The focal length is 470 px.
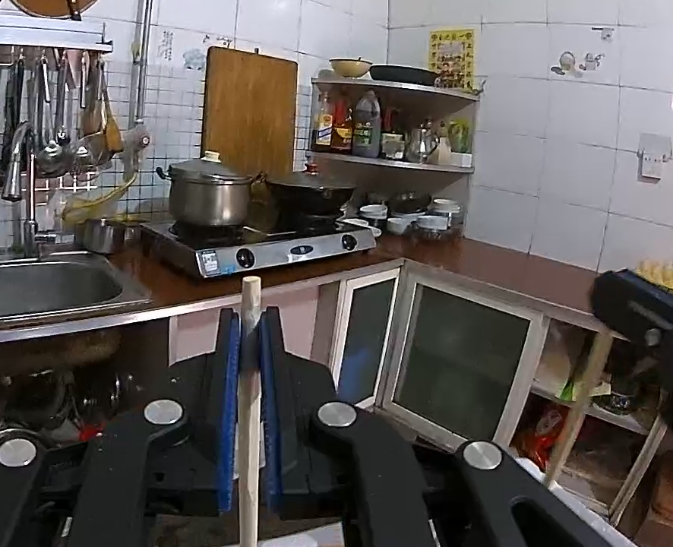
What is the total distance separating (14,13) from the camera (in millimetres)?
952

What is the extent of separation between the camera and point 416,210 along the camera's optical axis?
2111 millimetres

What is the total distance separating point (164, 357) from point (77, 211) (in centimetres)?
57.2

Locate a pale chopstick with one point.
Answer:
[248,453]

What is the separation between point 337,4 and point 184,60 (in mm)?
859

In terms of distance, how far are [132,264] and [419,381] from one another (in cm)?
110.6

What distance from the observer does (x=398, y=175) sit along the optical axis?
7.414 feet

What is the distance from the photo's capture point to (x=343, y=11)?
192.8 centimetres

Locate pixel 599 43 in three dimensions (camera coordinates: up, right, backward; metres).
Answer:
(0.856, 1.122, -1.527)

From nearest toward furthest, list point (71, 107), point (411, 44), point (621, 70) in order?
point (71, 107) → point (621, 70) → point (411, 44)

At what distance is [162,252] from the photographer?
125.4 centimetres

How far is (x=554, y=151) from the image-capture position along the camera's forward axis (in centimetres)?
177.6

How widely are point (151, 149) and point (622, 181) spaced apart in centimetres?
177.7

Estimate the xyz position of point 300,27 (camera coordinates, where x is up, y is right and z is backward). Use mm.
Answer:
(1020, -123, -1771)

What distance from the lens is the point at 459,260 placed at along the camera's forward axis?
1720 millimetres

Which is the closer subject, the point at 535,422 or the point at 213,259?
the point at 213,259

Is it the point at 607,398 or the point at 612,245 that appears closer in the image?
the point at 607,398

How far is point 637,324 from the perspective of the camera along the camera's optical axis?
5.32 inches
